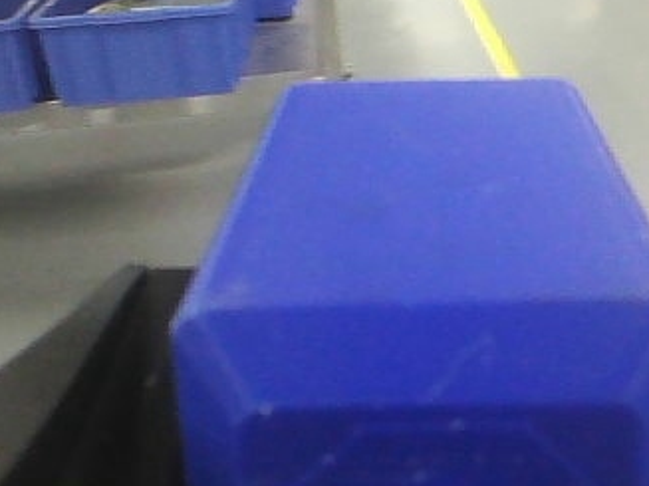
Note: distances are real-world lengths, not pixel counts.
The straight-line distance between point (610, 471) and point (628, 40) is 2967 mm.
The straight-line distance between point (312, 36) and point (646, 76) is 1083 mm.
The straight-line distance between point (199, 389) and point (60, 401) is 13 mm.
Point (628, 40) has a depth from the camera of 2840 mm.
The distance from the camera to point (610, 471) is 76 mm.
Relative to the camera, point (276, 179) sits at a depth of 102 mm.
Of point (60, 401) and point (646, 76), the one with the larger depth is point (646, 76).
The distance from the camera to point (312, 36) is 2010 mm.
